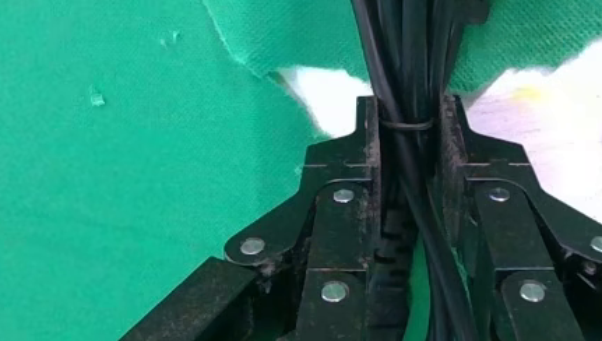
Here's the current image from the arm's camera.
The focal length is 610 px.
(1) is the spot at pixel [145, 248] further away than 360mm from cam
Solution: No.
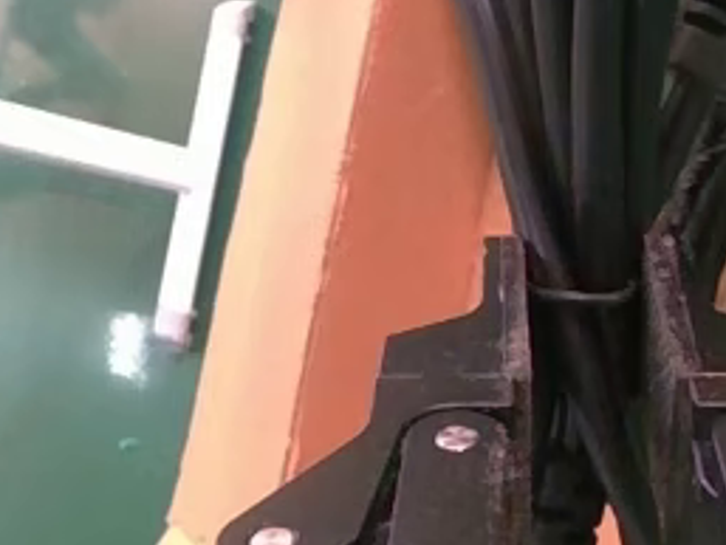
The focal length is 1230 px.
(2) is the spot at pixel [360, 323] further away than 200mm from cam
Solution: Yes.
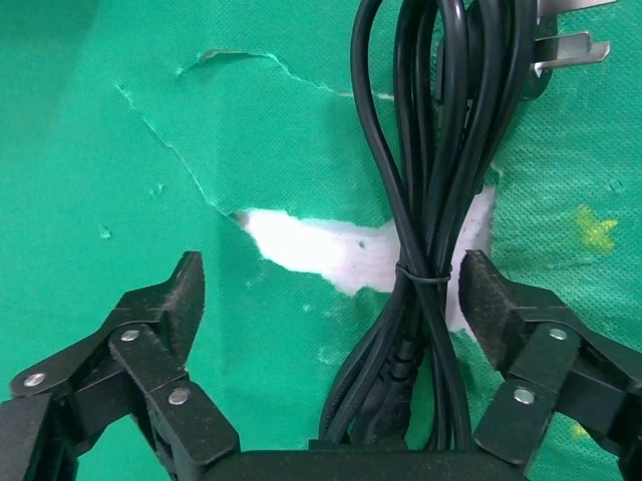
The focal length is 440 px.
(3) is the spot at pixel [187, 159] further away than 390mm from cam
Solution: No.
